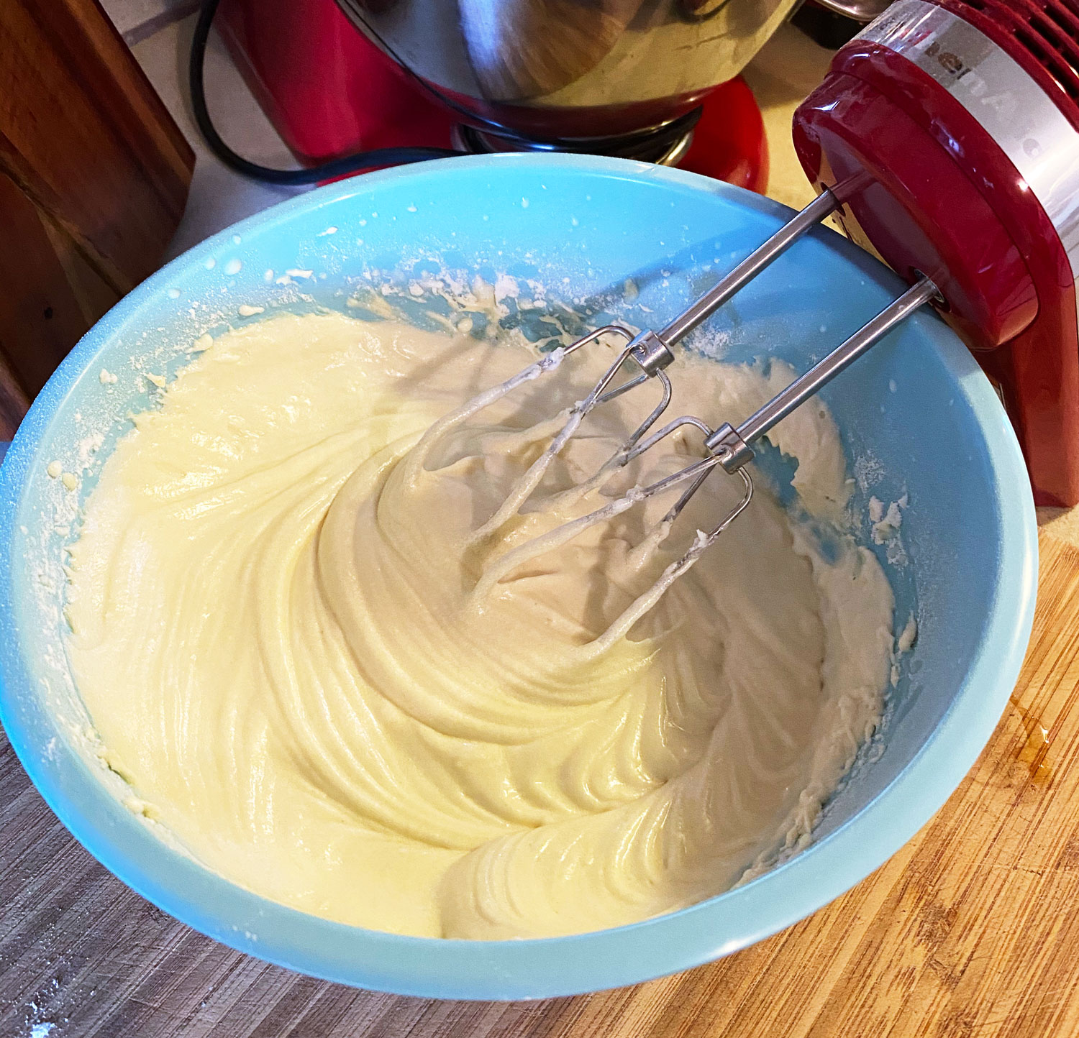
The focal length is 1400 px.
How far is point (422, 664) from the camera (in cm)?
43.7
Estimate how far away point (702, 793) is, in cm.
41.4
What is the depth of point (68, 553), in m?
0.402
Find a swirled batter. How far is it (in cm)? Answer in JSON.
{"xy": [444, 689], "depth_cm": 43.4}
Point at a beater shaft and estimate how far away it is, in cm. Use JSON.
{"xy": [815, 377], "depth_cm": 38.0}
